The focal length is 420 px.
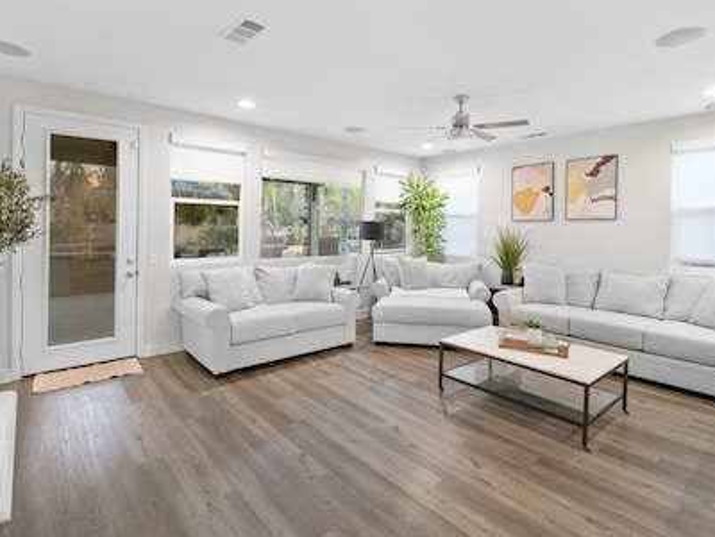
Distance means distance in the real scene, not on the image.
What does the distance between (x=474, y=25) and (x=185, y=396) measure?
3.33 metres

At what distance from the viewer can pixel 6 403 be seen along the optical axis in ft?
10.2

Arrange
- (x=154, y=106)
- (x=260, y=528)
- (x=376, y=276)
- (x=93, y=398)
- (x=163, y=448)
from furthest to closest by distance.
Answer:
(x=376, y=276) → (x=154, y=106) → (x=93, y=398) → (x=163, y=448) → (x=260, y=528)

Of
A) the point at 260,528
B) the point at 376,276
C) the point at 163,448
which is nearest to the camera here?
the point at 260,528

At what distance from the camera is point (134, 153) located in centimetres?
406

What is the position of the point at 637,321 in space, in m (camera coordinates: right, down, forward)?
(2.64, 0.48, 3.88)

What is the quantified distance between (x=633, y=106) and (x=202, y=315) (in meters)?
4.49

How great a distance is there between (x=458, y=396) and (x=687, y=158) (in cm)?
350

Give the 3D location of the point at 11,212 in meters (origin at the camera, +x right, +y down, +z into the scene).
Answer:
(-2.51, -0.43, 3.08)

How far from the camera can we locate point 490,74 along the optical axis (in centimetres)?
310

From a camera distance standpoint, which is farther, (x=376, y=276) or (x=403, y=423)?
(x=376, y=276)

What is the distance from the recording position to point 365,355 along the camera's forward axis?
14.5 ft

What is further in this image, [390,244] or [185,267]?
[390,244]

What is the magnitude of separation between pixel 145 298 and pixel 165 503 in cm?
259

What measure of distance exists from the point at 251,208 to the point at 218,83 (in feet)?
5.57

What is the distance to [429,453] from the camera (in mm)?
2560

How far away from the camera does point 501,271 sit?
5548 millimetres

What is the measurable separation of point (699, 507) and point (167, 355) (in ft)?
14.0

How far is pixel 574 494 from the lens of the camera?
2176mm

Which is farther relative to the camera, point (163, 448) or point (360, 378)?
point (360, 378)

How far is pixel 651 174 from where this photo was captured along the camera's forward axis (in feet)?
14.4

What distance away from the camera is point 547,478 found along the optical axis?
231 cm

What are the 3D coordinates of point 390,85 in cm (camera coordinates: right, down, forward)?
(29, -158, 341)
